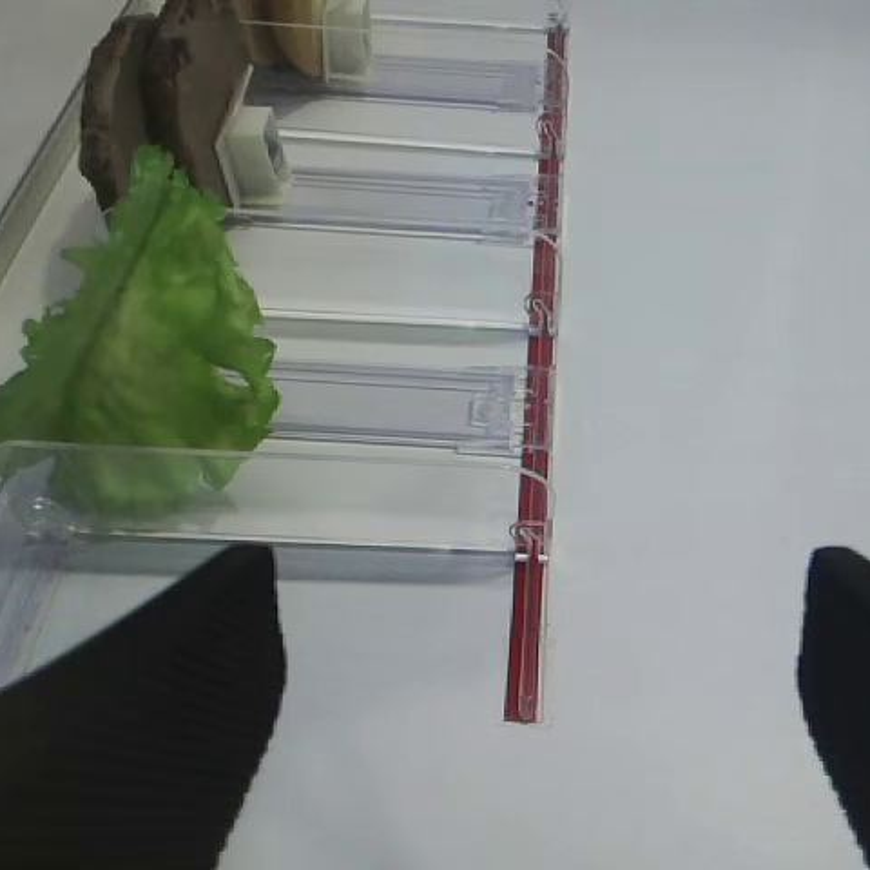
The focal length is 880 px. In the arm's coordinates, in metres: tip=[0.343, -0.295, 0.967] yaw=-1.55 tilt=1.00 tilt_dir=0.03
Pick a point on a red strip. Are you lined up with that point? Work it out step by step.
Red strip: at (535, 546)
Spot straight below the gripper: (548, 831)
Error right in the image ≈ -0.005 m
Error up in the image ≈ 0.093 m
Image right, in the arm's axes = (cos(yaw), sin(yaw)) = (cos(-1.55), sin(-1.55)) = (0.021, -1.000)
Image up, in the arm's axes = (-sin(yaw), cos(yaw)) = (1.000, 0.021)
Move = error right * image right + error up * image up = -0.005 * (0.021, -1.000) + 0.093 * (1.000, 0.021) = (0.093, 0.007) m
Goal = tip + move = (0.343, -0.295) + (0.093, 0.007) = (0.436, -0.288) m
Distance to move = sqrt(0.093^2 + 0.007^2) = 0.093 m
Lined up (within 0.02 m)? 0.093 >= 0.02, so no
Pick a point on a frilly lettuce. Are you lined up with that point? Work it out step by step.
Frilly lettuce: at (136, 347)
Spot straight below the gripper: (548, 831)
Error right in the image ≈ -0.132 m
Error up in the image ≈ 0.132 m
Image right, in the arm's axes = (cos(yaw), sin(yaw)) = (cos(-1.55), sin(-1.55)) = (0.021, -1.000)
Image up, in the arm's axes = (-sin(yaw), cos(yaw)) = (1.000, 0.021)
Move = error right * image right + error up * image up = -0.132 * (0.021, -1.000) + 0.132 * (1.000, 0.021) = (0.129, 0.135) m
Goal = tip + move = (0.343, -0.295) + (0.129, 0.135) = (0.472, -0.160) m
Distance to move = sqrt(0.129^2 + 0.135^2) = 0.187 m
Lined up (within 0.02 m)? 0.187 >= 0.02, so no
